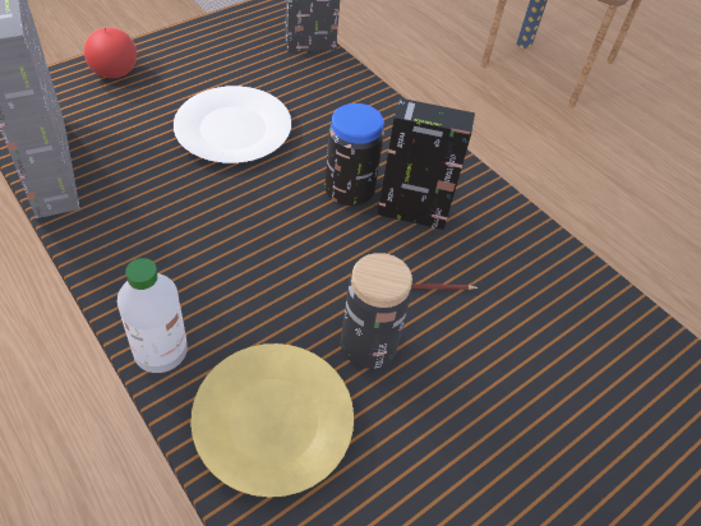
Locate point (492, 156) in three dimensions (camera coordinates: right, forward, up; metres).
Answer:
(0.497, 2.380, 0.376)

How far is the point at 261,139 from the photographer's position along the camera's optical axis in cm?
100.9

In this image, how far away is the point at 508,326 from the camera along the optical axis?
845mm

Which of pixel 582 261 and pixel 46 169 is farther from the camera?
pixel 582 261

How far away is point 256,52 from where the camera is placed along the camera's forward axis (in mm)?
1153

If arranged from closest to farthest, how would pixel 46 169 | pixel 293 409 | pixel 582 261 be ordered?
pixel 293 409 → pixel 46 169 → pixel 582 261

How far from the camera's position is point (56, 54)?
8.356 ft

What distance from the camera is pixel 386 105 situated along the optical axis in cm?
109.1

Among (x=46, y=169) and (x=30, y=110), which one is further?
(x=46, y=169)

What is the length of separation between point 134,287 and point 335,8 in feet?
2.18

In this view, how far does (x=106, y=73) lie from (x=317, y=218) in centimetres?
43.9

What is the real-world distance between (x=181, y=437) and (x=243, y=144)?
18.10 inches

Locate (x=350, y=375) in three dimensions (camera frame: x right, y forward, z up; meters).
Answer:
(-0.001, 0.783, -0.129)

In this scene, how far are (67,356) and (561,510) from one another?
55.93 inches

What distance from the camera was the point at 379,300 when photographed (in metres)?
0.68

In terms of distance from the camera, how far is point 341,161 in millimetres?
878

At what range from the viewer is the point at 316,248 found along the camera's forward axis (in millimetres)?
894

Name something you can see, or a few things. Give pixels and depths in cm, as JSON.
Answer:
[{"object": "plate", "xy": [231, 124], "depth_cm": 102.6}, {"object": "box", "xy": [424, 162], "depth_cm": 84.6}]
